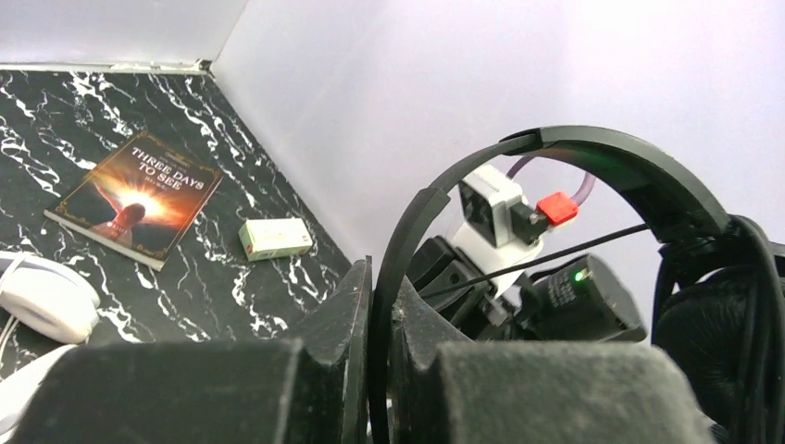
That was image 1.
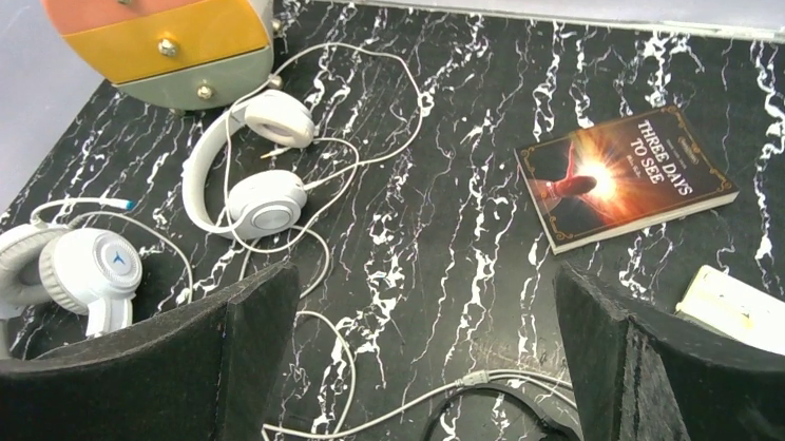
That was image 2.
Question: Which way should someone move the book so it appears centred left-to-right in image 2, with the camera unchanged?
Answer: Left.

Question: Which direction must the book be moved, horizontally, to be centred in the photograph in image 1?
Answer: Right.

